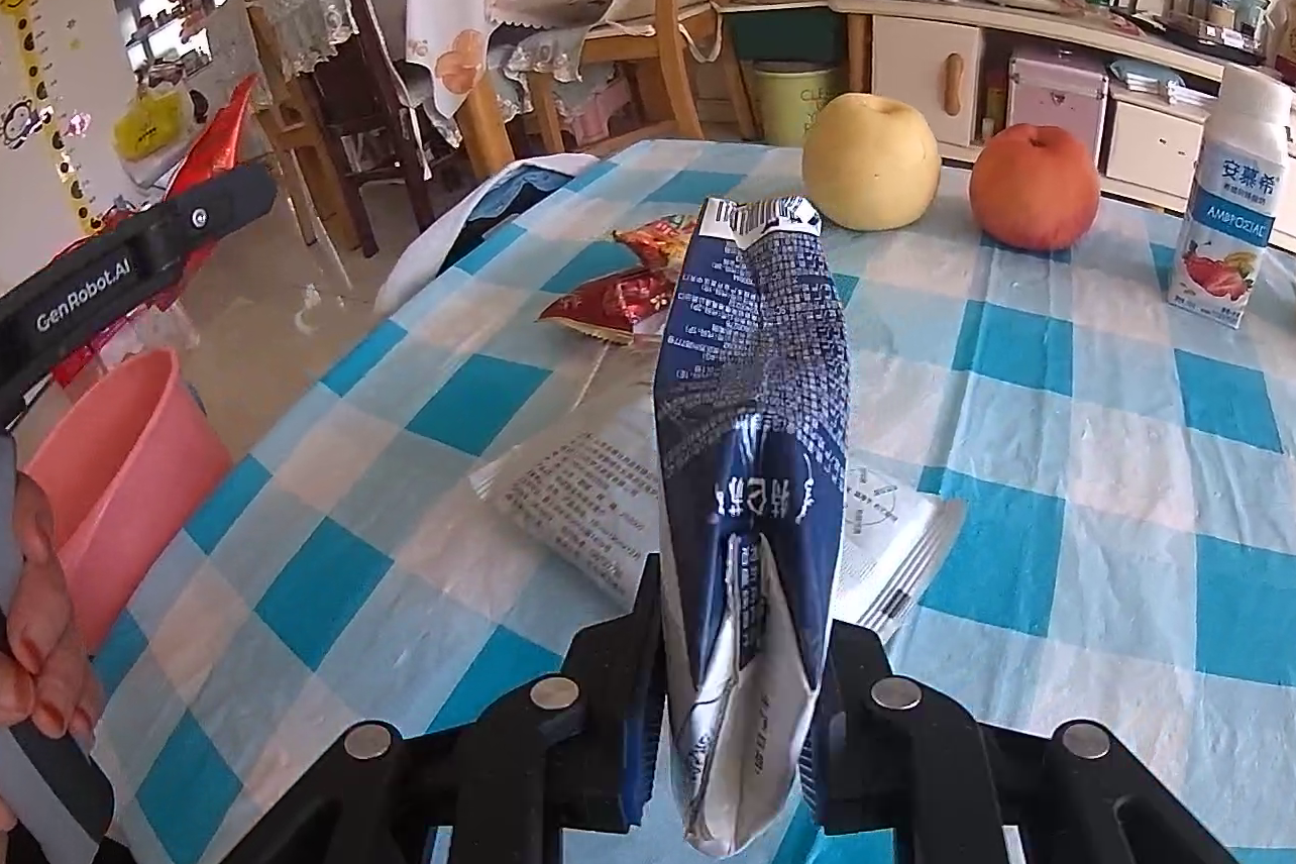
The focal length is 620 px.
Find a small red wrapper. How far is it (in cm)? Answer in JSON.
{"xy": [605, 308], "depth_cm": 27.3}
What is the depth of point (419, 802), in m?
0.061
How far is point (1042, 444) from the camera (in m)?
0.220
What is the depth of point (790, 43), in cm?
133.2
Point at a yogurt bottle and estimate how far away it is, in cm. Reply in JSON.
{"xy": [1198, 286], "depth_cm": 25.6}
